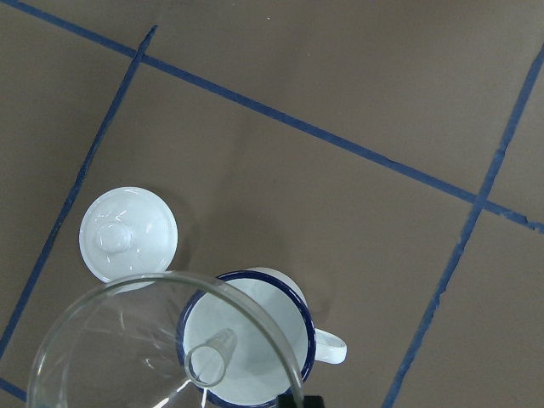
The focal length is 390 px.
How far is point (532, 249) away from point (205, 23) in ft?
1.27

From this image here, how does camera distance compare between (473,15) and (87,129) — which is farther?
(87,129)

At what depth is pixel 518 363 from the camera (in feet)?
1.17

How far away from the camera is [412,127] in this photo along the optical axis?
1.236 ft

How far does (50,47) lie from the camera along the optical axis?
17.07 inches

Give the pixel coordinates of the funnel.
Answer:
(153, 340)

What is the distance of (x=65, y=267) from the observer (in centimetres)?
42.1

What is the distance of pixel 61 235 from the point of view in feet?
1.39

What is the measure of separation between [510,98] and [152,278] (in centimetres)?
35.1

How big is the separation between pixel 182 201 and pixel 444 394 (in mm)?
311

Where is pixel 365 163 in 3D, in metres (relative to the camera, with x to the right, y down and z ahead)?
(0.091, -0.041, 0.381)

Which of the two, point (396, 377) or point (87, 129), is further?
point (87, 129)

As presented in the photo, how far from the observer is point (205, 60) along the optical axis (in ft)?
1.34

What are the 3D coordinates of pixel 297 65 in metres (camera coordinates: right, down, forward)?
(0.026, -0.140, 0.394)

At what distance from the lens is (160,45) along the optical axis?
1.362 ft

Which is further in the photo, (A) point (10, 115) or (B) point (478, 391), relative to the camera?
(A) point (10, 115)

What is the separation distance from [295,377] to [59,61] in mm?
414

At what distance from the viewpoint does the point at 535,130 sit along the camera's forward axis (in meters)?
0.36
